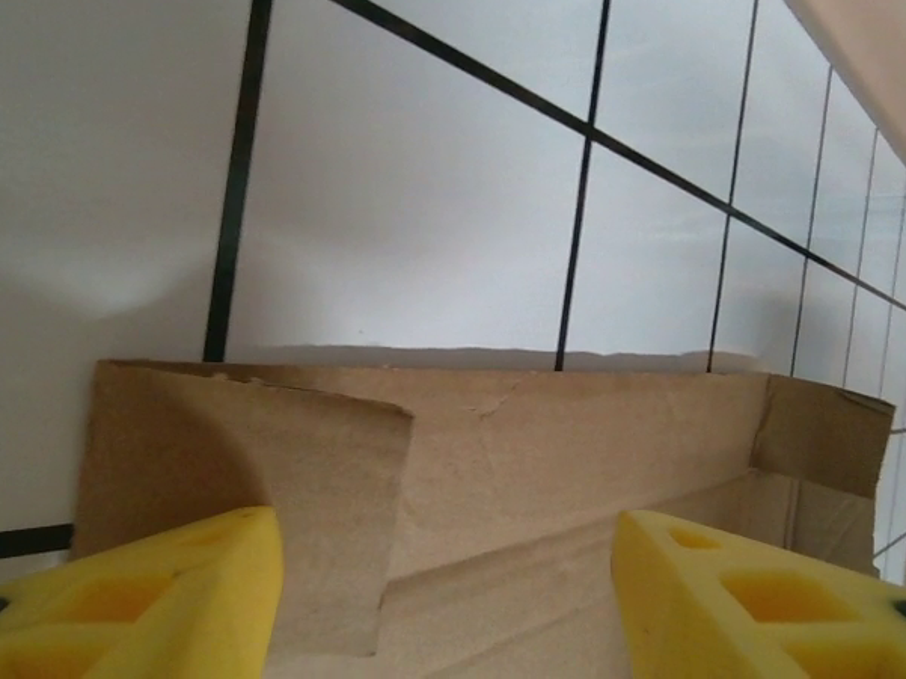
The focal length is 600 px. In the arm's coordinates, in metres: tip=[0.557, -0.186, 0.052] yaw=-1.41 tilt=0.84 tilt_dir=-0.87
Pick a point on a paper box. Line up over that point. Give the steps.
Paper box: at (561, 483)
Going straight down, the gripper lands at: (367, 502)
Offset right in the picture ~ 0.080 m
Offset up in the picture ~ -0.019 m (measured in the arm's xy plane; from this camera angle, the point appears above the landing spot)
Picture right, in the arm's axes = (cos(yaw), sin(yaw)) = (cos(-1.41), sin(-1.41)) = (0.160, -0.987)
Picture up, in the arm's axes = (-sin(yaw), cos(yaw)) = (0.987, 0.160)
Move = offset right * picture right + offset up * picture up = 0.080 * (0.160, -0.987) + (-0.019) * (0.987, 0.160) = (-0.006, -0.082) m
New position = tip + move = (0.557, -0.186) + (-0.006, -0.082) = (0.551, -0.268) m
Length of the move = sqrt((-0.006)**2 + (-0.082)**2) = 0.082 m
Lined up already (within 0.02 m)? 0.082 >= 0.02, so no
